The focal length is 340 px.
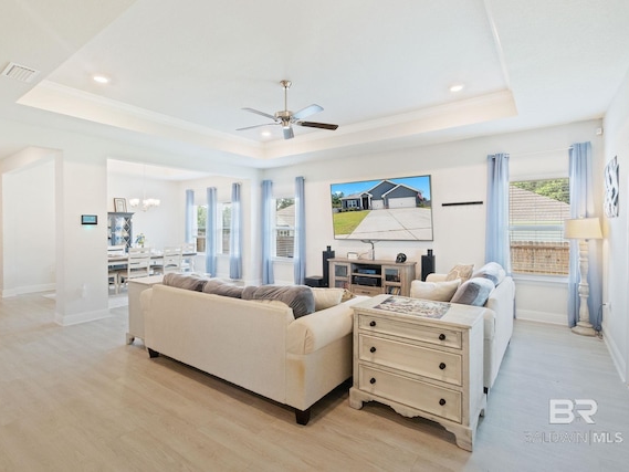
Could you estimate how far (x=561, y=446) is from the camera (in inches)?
84.5

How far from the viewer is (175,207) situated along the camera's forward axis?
33.7ft

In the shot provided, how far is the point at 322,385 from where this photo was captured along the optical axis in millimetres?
2438

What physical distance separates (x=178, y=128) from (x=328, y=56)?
3.05 metres

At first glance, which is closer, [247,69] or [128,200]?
[247,69]

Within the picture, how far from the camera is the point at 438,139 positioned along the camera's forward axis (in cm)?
544

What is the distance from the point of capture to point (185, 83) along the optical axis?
12.9ft

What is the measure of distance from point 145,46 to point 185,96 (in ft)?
3.94

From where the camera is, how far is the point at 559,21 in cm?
238

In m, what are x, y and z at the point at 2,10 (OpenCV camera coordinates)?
(-2.04, -1.48, 2.17)

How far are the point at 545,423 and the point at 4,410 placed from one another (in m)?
3.90

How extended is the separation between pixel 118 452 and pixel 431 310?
220 centimetres

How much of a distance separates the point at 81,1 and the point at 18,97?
2245mm

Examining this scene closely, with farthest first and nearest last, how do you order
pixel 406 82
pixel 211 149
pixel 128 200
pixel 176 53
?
1. pixel 128 200
2. pixel 211 149
3. pixel 406 82
4. pixel 176 53

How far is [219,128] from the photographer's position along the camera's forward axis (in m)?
5.67

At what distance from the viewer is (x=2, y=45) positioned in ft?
8.45

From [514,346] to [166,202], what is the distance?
9.39 m

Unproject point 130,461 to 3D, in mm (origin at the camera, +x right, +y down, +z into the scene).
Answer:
(-1070, 1313, 1953)

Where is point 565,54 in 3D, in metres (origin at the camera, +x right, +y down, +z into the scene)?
(2.05, -1.48, 2.83)

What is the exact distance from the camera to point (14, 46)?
260cm

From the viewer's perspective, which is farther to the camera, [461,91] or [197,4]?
[461,91]

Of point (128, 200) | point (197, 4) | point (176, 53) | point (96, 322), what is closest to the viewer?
point (197, 4)

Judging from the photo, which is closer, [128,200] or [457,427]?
[457,427]
